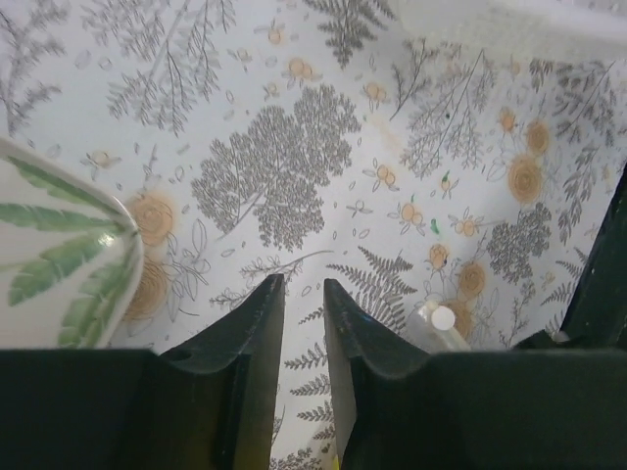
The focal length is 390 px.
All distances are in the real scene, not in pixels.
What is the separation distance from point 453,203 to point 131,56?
24.9cm

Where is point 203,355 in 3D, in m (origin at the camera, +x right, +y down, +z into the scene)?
(-0.019, 0.022, 0.073)

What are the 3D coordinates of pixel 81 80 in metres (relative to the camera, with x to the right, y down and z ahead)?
(-0.127, -0.090, 0.216)

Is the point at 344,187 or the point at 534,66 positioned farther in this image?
the point at 534,66

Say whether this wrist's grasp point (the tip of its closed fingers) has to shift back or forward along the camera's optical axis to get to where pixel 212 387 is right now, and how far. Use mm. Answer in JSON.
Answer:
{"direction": "back", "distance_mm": 104}

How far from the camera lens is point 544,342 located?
0.797 ft

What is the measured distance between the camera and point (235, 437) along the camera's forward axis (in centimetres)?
6.3

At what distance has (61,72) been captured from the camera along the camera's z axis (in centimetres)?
21.2

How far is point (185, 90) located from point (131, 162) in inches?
2.18

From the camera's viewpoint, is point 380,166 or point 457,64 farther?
point 457,64

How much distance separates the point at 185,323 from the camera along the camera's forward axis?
0.23m

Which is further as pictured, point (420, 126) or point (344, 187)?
point (420, 126)

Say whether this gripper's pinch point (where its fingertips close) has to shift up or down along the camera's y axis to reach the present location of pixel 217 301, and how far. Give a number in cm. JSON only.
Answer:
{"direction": "down", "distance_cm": 2.1}

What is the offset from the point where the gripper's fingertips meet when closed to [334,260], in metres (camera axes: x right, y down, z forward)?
(0.021, -0.002, 0.121)

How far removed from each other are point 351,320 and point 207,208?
165 mm

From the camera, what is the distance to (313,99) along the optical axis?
266 millimetres

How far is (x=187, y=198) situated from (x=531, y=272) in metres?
0.30

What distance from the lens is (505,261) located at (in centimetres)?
32.7

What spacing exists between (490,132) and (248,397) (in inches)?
12.73

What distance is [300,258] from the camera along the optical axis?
0.857 feet

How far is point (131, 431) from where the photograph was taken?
0.03 m

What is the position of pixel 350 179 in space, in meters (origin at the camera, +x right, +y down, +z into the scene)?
(0.032, -0.042, 0.275)

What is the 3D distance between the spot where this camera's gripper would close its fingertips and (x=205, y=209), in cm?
11.5

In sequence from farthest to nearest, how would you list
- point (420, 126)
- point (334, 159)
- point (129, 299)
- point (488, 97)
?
point (488, 97) → point (420, 126) → point (334, 159) → point (129, 299)

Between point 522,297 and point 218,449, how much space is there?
34.1 centimetres

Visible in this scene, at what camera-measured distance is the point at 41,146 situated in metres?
0.21

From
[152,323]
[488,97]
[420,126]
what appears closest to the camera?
[152,323]
